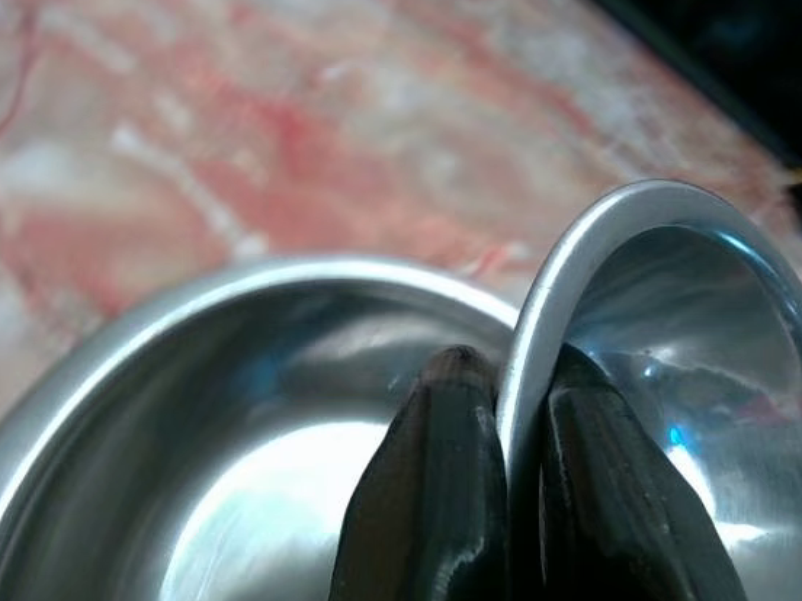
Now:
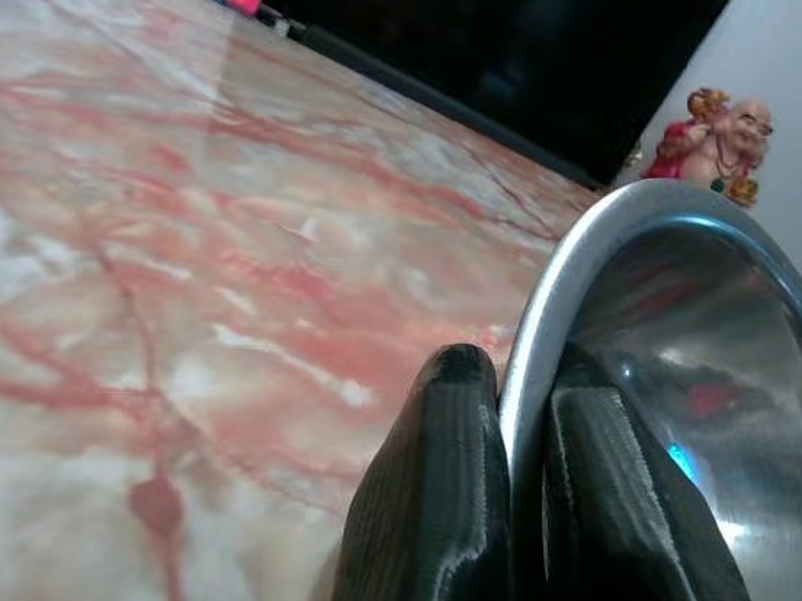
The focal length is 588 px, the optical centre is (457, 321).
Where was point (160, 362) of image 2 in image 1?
[11, 137]
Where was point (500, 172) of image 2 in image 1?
[653, 97]
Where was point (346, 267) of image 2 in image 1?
[352, 124]
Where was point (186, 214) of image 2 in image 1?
[181, 13]
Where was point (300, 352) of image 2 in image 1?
[212, 186]
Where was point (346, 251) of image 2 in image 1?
[365, 109]
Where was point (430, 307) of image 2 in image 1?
[437, 197]
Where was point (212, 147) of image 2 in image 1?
out of view
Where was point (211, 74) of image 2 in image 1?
out of view
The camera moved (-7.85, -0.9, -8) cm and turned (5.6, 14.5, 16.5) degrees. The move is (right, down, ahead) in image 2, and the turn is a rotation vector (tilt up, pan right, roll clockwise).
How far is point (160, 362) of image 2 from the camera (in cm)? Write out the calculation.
Match in image 1: (11, 137)
Lens distortion: small
Corrected for the turn = (11, 137) rotated by (-5.6, -14.5, -16.5) degrees = (-313, 348)
Shift in x = -313 - 160 = -473 px
Pixels from centre = -313 - 457 = -770 px
Depth = (focal length * move right - pixels from centre * move ahead) / shift = (588 * (-7.85) - (-770) * (-8)) / (-473) = (-4615.8 - 6160) / (-473) = -10775.8 / (-473) = 22.8 cm
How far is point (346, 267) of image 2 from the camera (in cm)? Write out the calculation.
Match in image 1: (352, 124)
Lens distortion: small
Corrected for the turn = (352, 124) rotated by (-5.6, -14.5, -16.5) degrees = (146, 233)
Shift in x = 146 - 346 = -200 px
Pixels from centre = 146 - 457 = -311 px
Depth = (focal length * move right - pixels from centre * move ahead) / shift = (588 * (-7.85) - (-311) * (-8)) / (-200) = (-4615.8 - 2488) / (-200) = -7103.8 / (-200) = 35.5 cm
